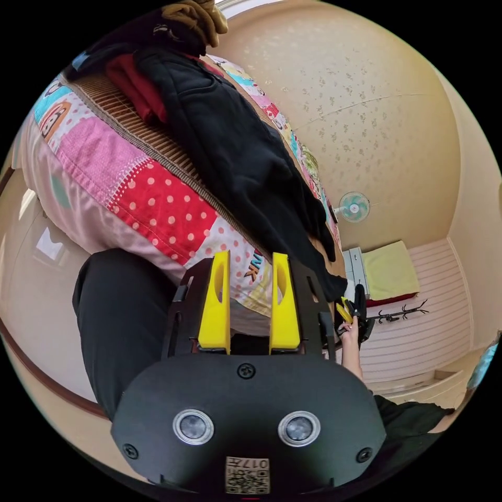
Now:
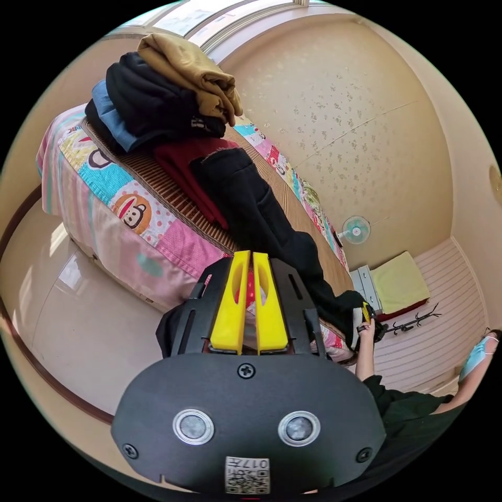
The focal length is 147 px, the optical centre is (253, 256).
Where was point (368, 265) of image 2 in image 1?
[360, 247]
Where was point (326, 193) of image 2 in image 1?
[326, 162]
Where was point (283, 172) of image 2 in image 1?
[281, 127]
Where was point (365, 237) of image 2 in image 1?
[363, 216]
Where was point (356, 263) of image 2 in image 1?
[349, 244]
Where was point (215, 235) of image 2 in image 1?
[146, 136]
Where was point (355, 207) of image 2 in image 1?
[356, 184]
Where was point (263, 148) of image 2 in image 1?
[260, 100]
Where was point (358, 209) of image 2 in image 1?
[359, 186]
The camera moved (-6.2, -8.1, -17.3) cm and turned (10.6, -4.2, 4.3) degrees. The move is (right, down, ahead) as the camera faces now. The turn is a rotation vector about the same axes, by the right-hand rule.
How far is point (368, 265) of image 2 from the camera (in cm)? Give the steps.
In image 1: (360, 247)
Lens distortion: too large to triangulate
Depth: about 257.2 cm
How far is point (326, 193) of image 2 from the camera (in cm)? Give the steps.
In image 1: (326, 162)
Lens distortion: too large to triangulate
Depth: about 185.9 cm
